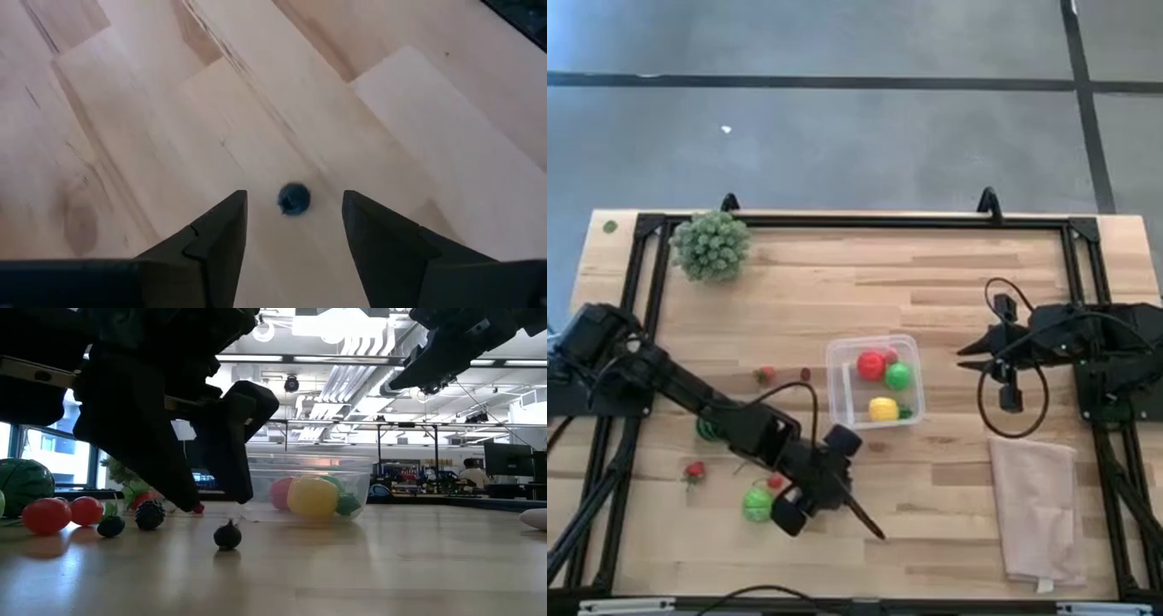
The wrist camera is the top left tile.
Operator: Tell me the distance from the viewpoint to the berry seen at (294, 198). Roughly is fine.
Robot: approximately 13 centimeters
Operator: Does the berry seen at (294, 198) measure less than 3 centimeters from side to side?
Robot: yes
